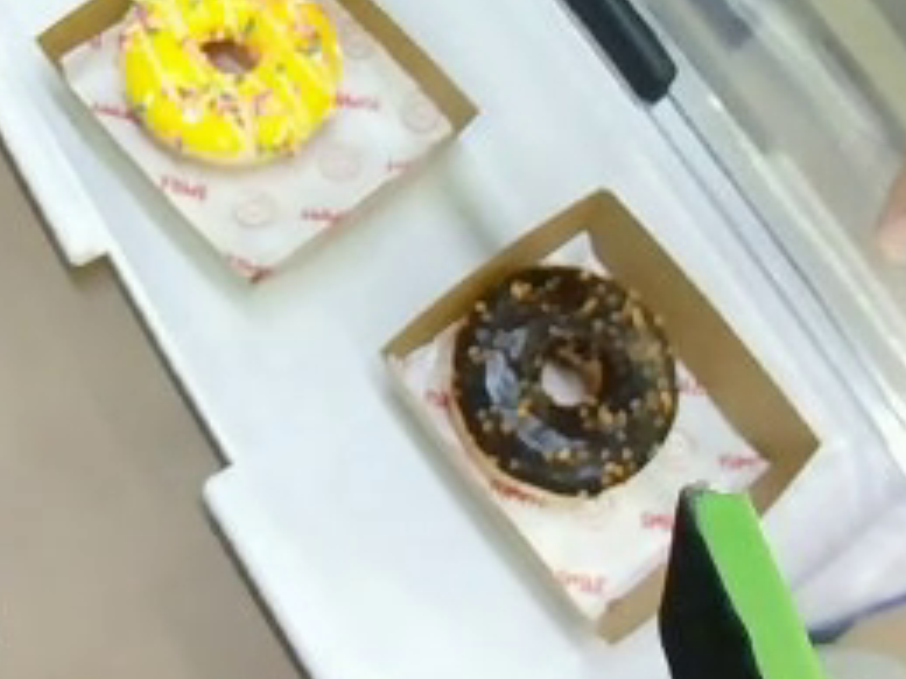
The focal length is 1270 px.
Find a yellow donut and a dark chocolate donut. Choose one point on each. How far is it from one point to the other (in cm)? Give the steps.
Yellow donut: at (229, 47), depth ≈ 53.2 cm
Dark chocolate donut: at (554, 316), depth ≈ 48.4 cm
Gap across the image ≈ 16.8 cm
Depth gap = 53.2 − 48.4 = 4.8 cm
Straight-line distance = √(gap across the image² + depth gap²) = √(16.8² + 4.8²) = 17.5 cm
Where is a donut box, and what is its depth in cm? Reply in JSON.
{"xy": [592, 554], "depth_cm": 47.8}
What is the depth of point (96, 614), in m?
0.447
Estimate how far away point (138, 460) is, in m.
0.476
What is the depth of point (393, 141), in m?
0.543
